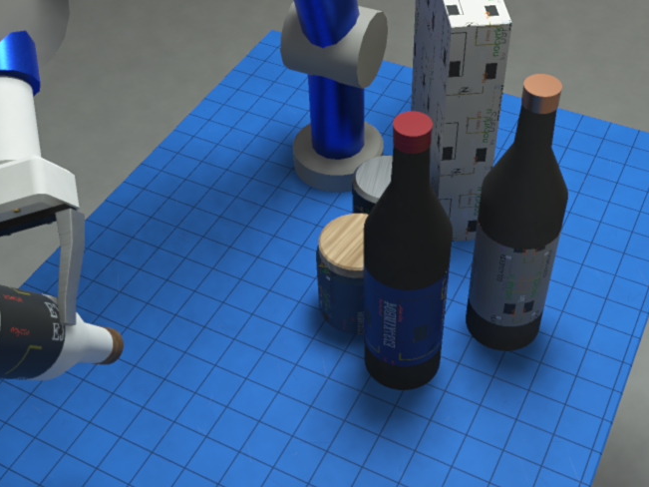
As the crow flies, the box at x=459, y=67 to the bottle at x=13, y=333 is 47.4 cm.
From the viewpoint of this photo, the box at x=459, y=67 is 83.0 cm away.
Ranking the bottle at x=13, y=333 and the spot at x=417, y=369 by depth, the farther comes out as the spot at x=417, y=369.
